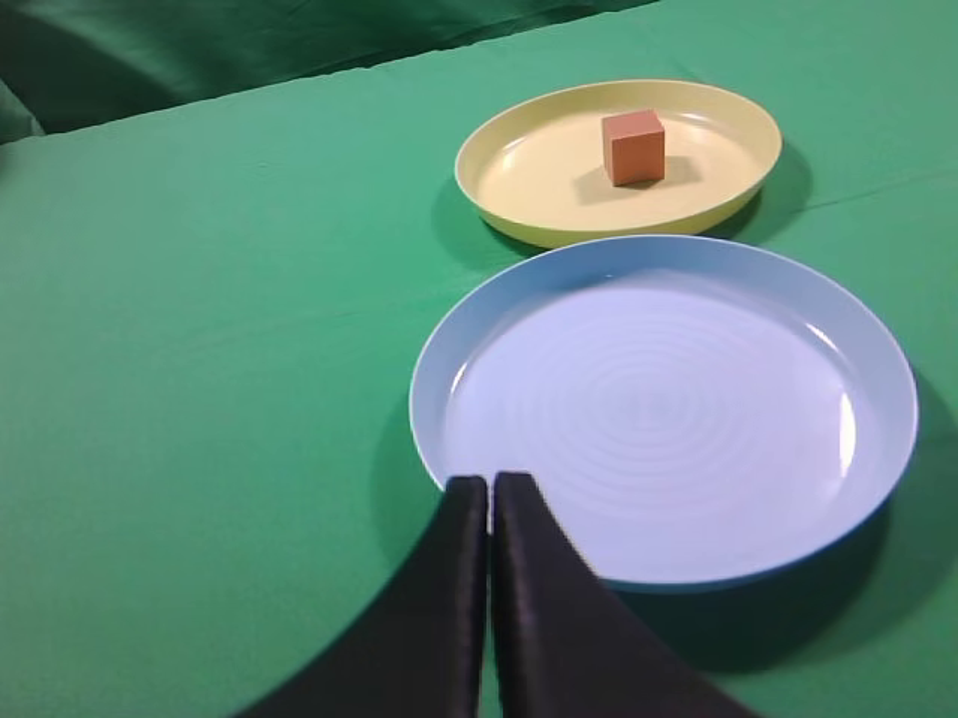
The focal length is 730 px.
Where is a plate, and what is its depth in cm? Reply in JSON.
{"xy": [524, 171], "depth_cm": 49.5}
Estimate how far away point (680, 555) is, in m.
0.260
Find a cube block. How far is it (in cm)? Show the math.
Location: (632, 147)
Opposite edges: (632, 113), (635, 186)
Apparent size = sqrt((635 - 632)^2 + (186 - 113)^2) = 73 px
True size ≈ 4.5 cm
Depth = focal length * true size / apparent size = 730 * 4.5 / 73 = 45.0 cm
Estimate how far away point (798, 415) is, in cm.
30.2
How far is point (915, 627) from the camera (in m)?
0.237
